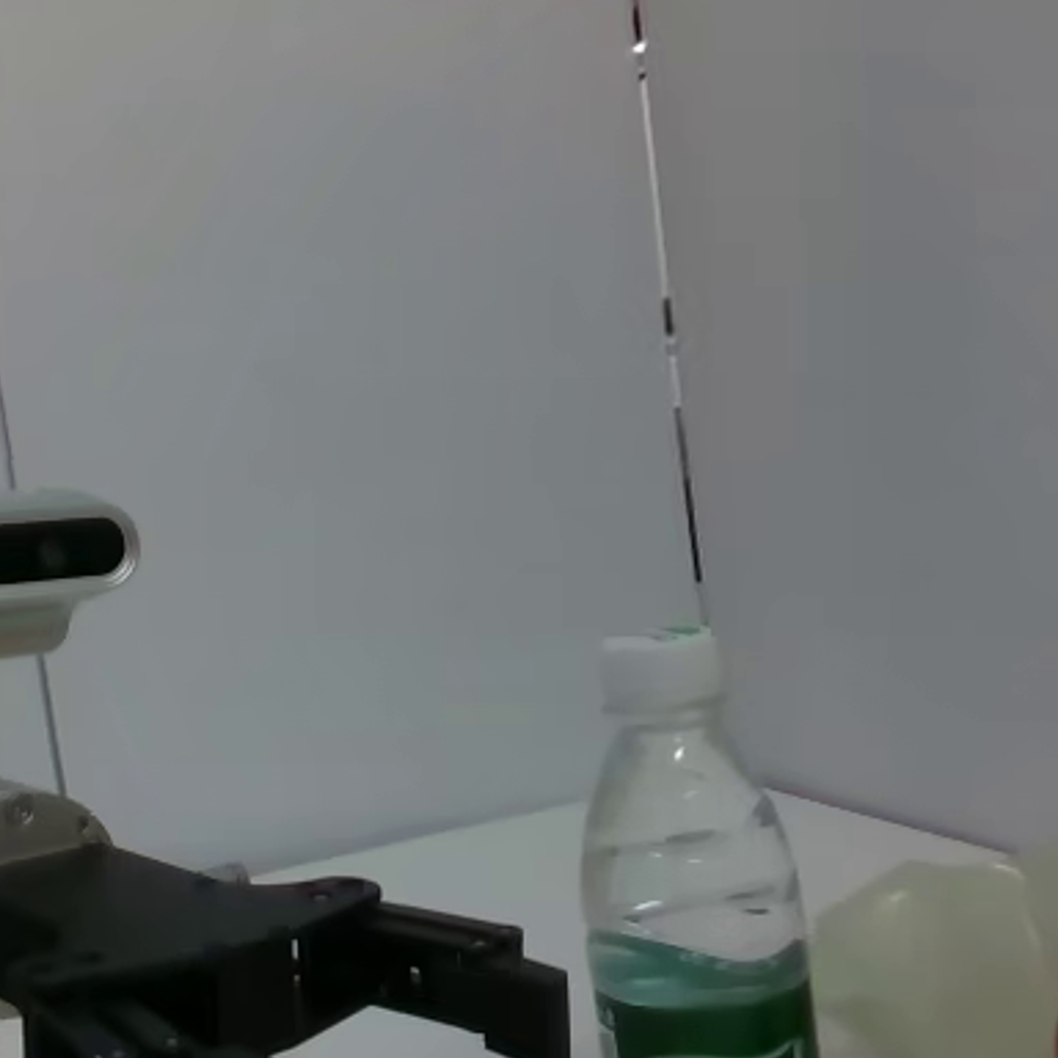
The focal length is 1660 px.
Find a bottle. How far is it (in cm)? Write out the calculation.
Location: (690, 869)
Opposite edges: (591, 957), (805, 934)
Span in the image = sqrt((805 - 591)^2 + (957 - 934)^2) = 215 px
True span: about 5.8 cm
Distance from the camera = focal length * true span / span in the image = 1660 * 5.8 / 215 = 44.8 cm
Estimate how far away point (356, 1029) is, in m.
0.696
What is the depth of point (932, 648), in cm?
83.5
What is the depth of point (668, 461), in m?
1.023
